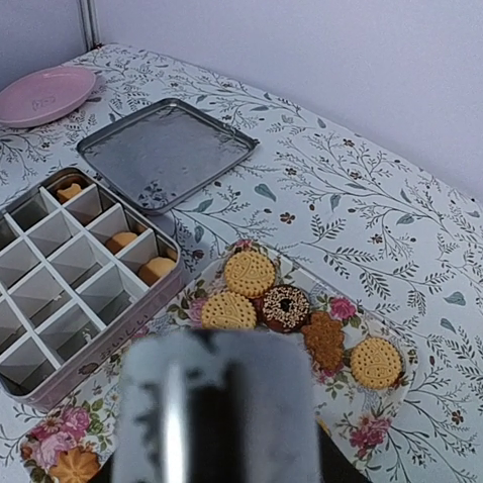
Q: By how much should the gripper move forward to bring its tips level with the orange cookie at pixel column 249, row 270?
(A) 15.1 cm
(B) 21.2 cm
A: (B)
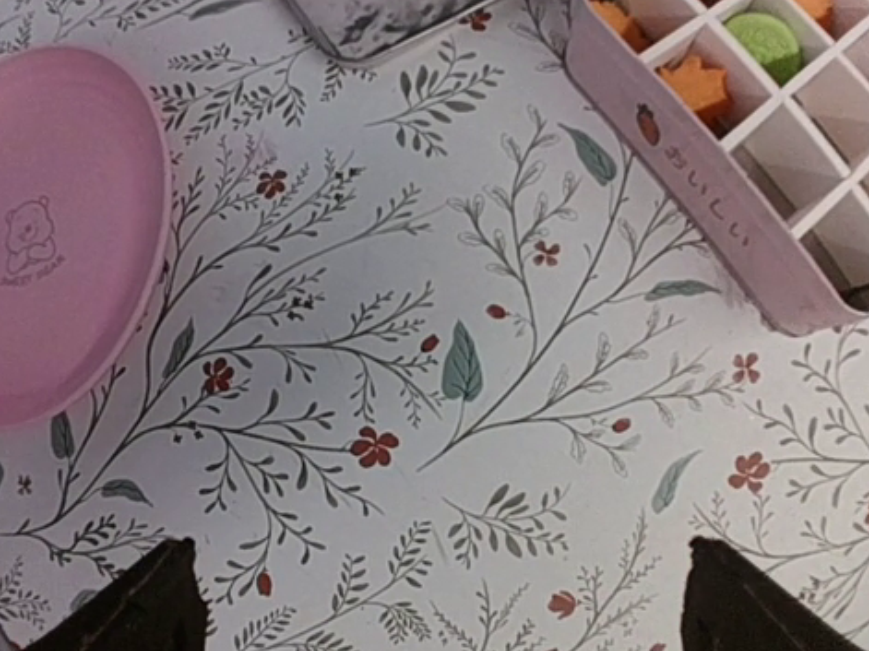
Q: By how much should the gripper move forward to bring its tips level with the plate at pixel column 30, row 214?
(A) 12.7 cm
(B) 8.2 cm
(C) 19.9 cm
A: (C)
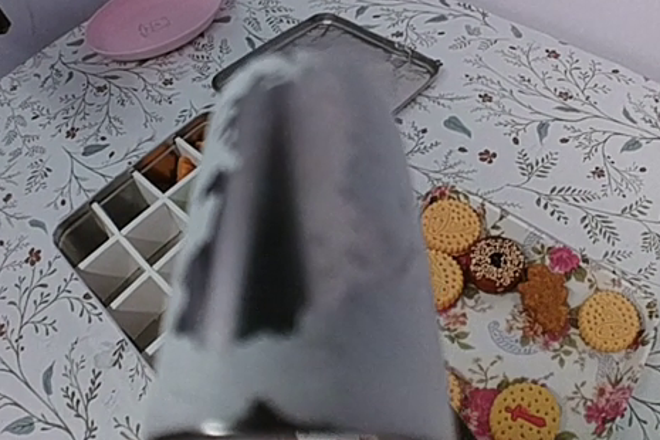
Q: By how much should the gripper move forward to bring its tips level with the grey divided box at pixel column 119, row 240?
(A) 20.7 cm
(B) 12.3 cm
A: (A)
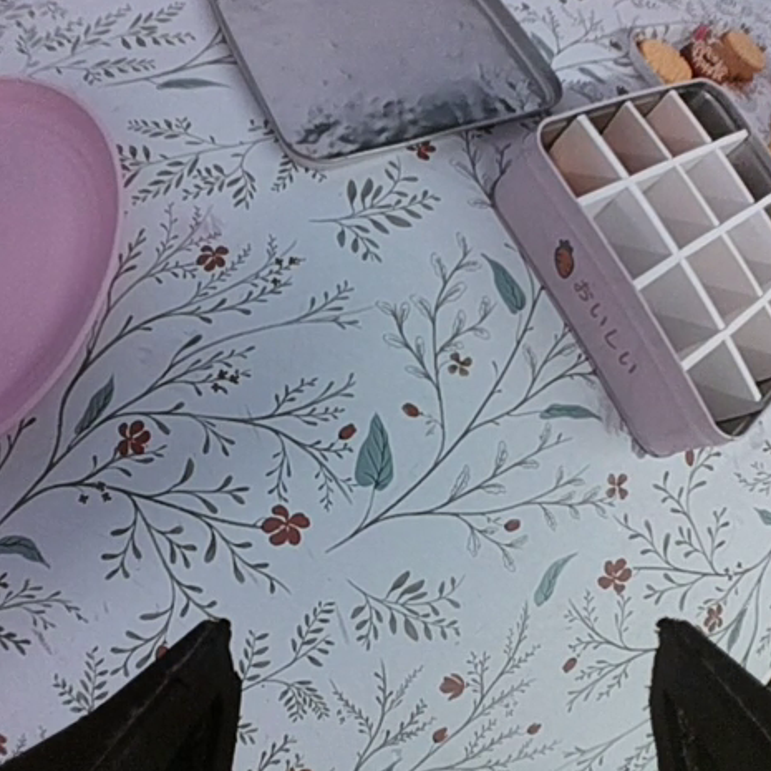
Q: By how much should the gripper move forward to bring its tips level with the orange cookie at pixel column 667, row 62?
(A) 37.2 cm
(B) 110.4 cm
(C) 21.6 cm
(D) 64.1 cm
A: (A)
